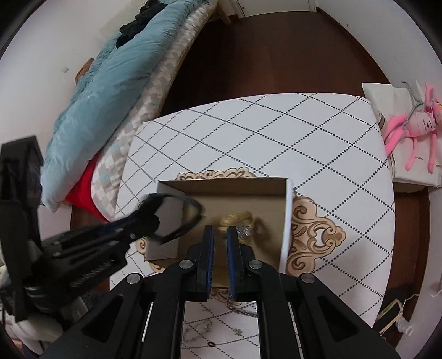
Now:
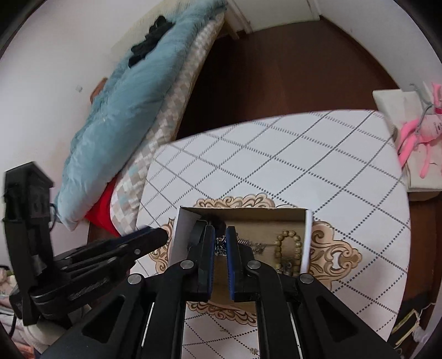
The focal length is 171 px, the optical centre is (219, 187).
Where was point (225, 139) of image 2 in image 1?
[208, 114]
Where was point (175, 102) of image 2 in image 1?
[161, 80]
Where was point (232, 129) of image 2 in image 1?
[216, 104]
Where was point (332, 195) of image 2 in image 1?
[315, 172]
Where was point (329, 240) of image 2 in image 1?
[312, 217]
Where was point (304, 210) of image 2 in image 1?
[285, 180]
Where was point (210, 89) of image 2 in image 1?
[196, 70]
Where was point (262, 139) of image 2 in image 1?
[246, 115]
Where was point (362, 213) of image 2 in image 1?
[346, 192]
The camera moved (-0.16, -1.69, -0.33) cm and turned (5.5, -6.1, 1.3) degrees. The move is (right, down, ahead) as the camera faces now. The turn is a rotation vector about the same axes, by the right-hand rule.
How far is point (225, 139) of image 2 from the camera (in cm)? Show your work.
Same point in image 1: (208, 114)
Lens distortion: too large to triangulate
Estimated depth: about 33.7 cm
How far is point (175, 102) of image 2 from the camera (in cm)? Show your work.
Same point in image 1: (161, 80)
Lens distortion: too large to triangulate
Estimated depth: about 54.5 cm
